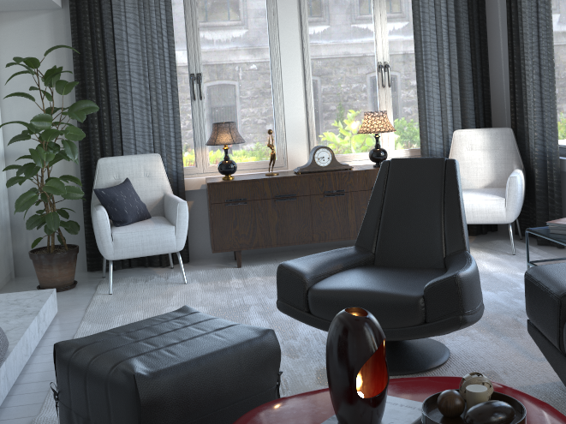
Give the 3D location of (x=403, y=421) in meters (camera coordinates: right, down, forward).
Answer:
(0.29, 0.51, 1.90)

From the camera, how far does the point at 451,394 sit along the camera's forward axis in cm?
184

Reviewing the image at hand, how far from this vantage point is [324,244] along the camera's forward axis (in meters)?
5.82

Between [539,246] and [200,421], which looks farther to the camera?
[539,246]

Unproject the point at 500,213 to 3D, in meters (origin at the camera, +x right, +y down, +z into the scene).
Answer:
(1.45, 0.01, 5.05)

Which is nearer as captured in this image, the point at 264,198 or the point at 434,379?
the point at 434,379

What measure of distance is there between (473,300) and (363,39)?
10.5 ft

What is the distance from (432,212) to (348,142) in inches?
93.2

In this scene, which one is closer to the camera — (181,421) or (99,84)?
(181,421)

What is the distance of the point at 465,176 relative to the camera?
5599 millimetres

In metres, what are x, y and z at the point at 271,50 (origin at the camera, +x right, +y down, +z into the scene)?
(-0.09, -1.19, 5.56)

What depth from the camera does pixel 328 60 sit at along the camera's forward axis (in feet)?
18.5

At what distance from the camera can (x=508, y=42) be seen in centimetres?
549

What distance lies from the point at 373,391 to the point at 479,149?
3.89 metres

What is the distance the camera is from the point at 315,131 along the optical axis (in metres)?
5.69

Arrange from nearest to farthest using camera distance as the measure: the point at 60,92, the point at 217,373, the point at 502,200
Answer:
the point at 217,373
the point at 60,92
the point at 502,200

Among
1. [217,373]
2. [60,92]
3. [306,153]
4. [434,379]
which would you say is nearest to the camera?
[434,379]

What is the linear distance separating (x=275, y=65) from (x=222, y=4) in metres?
0.59

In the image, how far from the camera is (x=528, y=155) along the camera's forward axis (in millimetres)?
5464

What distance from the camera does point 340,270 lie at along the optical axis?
135 inches

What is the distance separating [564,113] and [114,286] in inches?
128

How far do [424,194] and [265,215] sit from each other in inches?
74.5

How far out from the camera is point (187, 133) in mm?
5586
